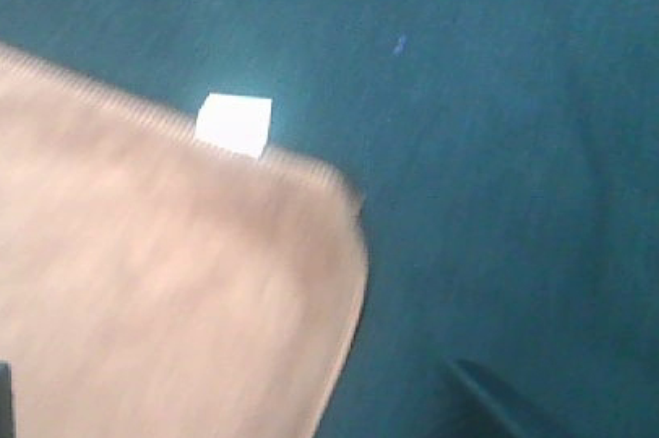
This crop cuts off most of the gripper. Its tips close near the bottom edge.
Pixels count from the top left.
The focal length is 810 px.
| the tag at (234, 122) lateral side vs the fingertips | Right |
